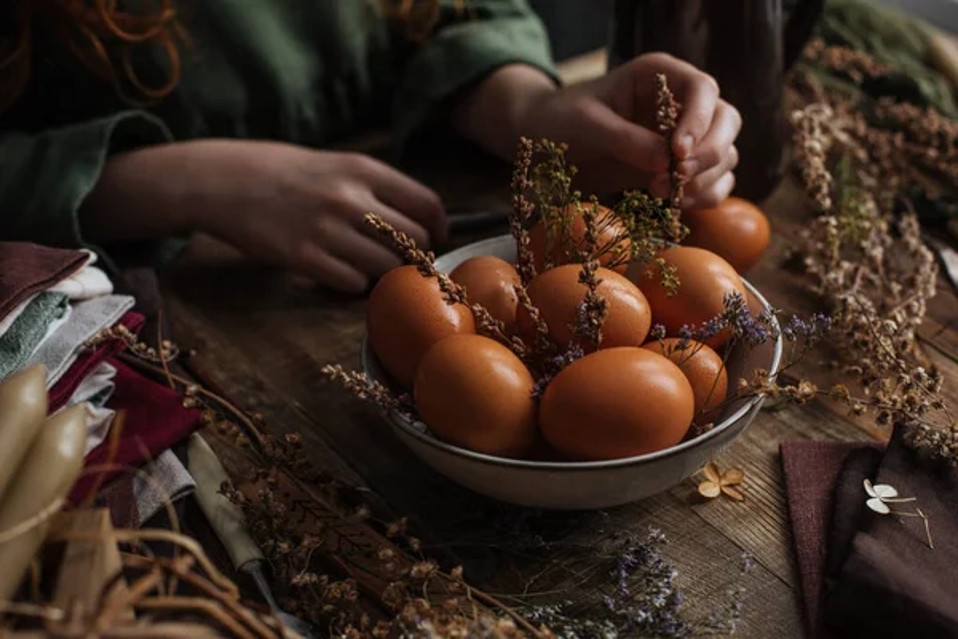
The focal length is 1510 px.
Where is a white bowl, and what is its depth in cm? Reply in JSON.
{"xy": [575, 475], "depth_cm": 54.5}
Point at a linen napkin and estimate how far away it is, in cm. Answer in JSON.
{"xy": [811, 511], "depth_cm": 59.0}
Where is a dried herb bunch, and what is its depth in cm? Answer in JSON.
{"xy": [875, 240], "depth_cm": 72.9}
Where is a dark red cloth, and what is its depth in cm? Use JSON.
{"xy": [138, 425], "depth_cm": 60.7}
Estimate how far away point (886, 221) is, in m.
0.764
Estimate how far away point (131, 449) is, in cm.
59.1
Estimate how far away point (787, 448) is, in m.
0.620
